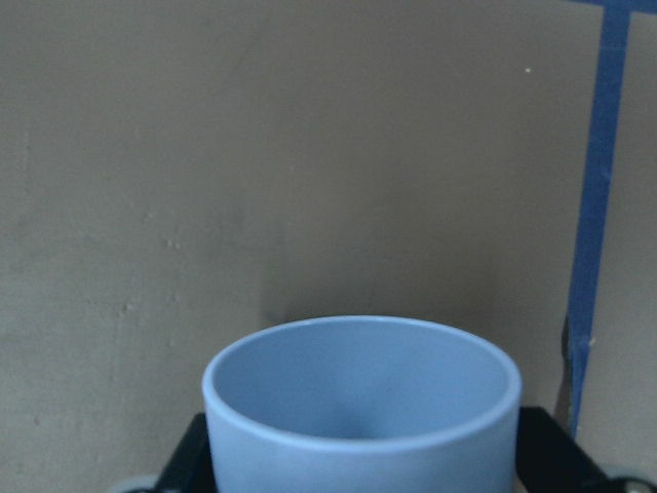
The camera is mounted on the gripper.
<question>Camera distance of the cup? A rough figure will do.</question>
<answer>15 cm</answer>
